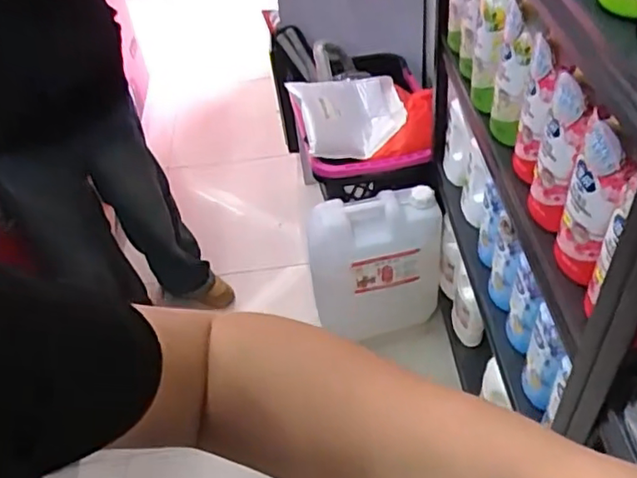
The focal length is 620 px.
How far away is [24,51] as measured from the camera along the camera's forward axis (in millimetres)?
1311

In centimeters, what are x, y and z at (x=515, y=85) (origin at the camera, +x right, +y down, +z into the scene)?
(31.8, -24.7, 97.2)

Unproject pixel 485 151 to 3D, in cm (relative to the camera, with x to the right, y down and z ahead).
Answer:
(33.6, -17.7, 121.8)

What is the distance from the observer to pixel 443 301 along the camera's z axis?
187.4cm

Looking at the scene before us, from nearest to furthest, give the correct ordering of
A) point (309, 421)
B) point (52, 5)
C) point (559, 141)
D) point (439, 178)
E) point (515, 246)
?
point (309, 421) < point (559, 141) < point (515, 246) < point (52, 5) < point (439, 178)

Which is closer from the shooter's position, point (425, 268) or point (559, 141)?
point (559, 141)

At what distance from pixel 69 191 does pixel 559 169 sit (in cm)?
109.0

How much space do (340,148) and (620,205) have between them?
119.4 cm

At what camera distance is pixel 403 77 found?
2086mm

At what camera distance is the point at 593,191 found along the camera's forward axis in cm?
71.4

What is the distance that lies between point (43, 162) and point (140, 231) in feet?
1.03

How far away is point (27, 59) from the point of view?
132.0 centimetres

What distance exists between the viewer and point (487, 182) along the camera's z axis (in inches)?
48.63

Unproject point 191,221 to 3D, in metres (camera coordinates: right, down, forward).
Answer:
(-0.528, -0.073, 2.653)

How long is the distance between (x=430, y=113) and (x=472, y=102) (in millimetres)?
571

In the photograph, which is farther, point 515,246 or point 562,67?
point 515,246

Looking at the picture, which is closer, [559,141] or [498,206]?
[559,141]

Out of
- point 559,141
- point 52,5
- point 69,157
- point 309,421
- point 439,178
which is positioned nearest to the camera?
point 309,421

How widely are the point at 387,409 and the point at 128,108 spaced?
4.209 feet

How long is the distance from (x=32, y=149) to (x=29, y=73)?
0.16 metres

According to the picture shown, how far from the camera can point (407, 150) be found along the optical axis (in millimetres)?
1703

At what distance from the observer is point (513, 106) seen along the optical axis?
1003 millimetres

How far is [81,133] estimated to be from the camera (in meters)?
1.46
